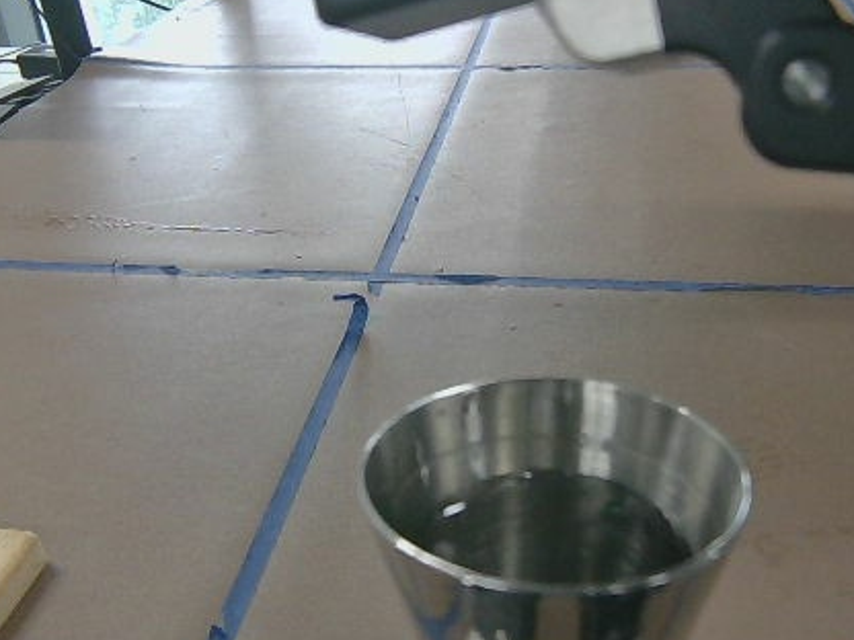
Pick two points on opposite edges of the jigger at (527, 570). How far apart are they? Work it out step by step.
Physical size ≈ 4.9 cm
Edge pixels: (391, 570), (717, 570)
Size in the image = 717 − 391 = 326 px
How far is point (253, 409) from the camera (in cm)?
48.1
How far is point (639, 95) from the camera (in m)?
0.845
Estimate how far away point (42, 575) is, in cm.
39.1
